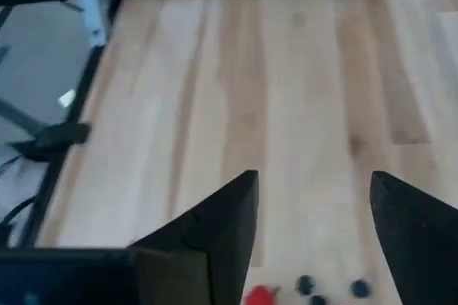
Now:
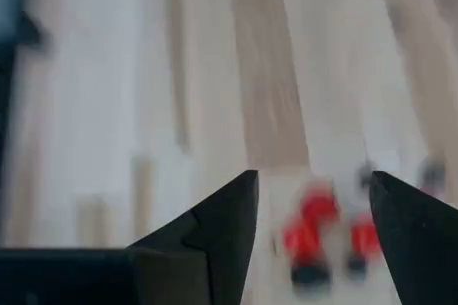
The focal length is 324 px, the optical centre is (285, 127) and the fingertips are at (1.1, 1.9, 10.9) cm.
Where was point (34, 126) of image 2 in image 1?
[64, 201]
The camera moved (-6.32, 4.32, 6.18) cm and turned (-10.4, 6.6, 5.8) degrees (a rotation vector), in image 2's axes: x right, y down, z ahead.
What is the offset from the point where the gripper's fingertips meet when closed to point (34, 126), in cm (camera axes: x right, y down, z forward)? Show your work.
Same point in image 1: (64, 201)
Lens distortion: small
With the camera's turn undone = (64, 201) rotated by (10.4, -6.6, -5.8) degrees = (19, 170)
Shift in y = 170 − 126 = 44 px
Pixels from centre = 170 − 127 = 43 px
Depth = (focal length × move down − pixels from centre × move ahead) / shift = (324 × 4.32 − 43 × 6.18) / 44 = (1399.68 − 265.74) / 44 = 1133.94 / 44 = 25.8 cm
Right of the camera ≈ -20.2 cm
Down from the camera ≈ -0.1 cm
From the fingertips = (right, down, depth) − fingertips = (-20.2, -0.1, 25.8) − (1.1, 1.9, 10.9) = (-21.3, -2.0, 14.9) cm
If I closed now, would that point be between the fingertips? no
